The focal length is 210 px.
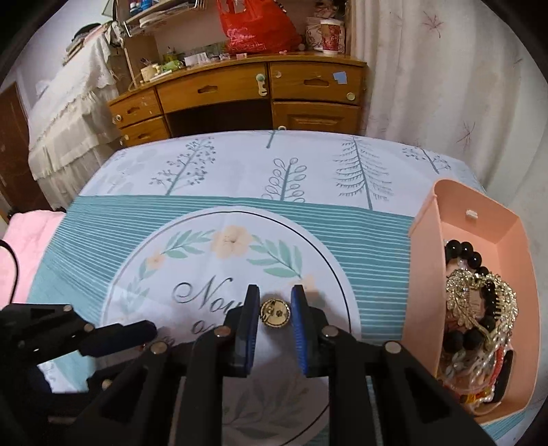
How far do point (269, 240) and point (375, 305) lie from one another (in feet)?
0.30

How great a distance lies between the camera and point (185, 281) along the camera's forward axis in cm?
14.3

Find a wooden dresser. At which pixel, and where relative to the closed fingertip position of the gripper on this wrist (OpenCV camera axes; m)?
[239,92], offset (-0.134, -0.573, 0.515)

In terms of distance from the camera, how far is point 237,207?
0.601 feet

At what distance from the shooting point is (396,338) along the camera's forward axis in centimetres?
10.7

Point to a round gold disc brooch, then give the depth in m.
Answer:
(274,312), 0.120 m

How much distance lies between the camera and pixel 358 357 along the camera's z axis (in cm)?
6.1

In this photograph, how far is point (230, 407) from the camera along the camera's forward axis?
0.09m

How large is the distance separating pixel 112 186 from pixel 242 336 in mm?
301

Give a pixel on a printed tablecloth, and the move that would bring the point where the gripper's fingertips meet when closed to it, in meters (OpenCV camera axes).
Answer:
(239, 164), offset (-0.041, -0.116, 0.093)

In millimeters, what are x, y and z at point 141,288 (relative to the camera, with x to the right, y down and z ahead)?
(-108, 42, 141)

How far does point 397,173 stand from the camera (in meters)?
0.20

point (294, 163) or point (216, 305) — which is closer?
point (216, 305)

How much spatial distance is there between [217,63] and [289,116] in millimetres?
354

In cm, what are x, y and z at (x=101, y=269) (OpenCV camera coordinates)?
(-17.2, 3.3, 15.4)

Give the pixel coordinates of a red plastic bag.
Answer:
[257, 27]

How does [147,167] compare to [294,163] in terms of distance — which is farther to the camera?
[147,167]

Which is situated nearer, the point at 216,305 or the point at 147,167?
the point at 216,305

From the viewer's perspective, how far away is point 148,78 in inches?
25.59

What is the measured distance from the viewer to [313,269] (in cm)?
14.3

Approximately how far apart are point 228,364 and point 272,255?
3.74 inches
